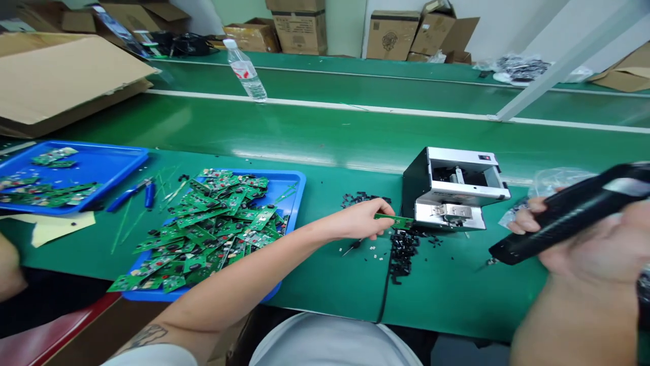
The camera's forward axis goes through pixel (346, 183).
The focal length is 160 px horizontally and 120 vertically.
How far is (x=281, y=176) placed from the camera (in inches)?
17.11

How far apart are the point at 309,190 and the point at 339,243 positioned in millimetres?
182

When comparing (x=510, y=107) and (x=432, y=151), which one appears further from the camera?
(x=510, y=107)

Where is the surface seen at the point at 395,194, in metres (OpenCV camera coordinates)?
(0.126, 0.039, 0.414)

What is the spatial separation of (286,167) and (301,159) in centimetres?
5.8

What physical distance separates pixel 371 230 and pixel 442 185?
0.514ft

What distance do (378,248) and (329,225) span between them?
189mm

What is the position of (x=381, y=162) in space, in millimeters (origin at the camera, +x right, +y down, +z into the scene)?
(105, -79, 480)

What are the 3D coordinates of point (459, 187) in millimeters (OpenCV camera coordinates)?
(186, 11, 263)

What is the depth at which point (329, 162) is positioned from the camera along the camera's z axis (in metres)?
0.473

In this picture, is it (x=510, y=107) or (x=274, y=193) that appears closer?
(x=274, y=193)

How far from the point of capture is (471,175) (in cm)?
32.9

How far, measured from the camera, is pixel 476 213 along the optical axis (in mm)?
304

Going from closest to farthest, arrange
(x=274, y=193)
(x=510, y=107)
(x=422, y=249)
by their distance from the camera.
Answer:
(x=422, y=249) < (x=274, y=193) < (x=510, y=107)

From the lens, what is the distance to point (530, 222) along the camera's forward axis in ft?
0.672

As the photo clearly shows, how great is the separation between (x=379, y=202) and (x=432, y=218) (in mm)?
115

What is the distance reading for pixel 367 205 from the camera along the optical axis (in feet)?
0.811

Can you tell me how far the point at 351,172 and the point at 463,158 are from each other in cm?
25.6

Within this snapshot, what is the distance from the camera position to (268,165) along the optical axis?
456mm

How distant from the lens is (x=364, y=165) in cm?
47.0

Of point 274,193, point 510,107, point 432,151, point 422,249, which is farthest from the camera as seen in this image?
point 510,107

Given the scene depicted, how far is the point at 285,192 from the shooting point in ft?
1.331

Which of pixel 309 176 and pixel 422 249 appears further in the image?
pixel 309 176
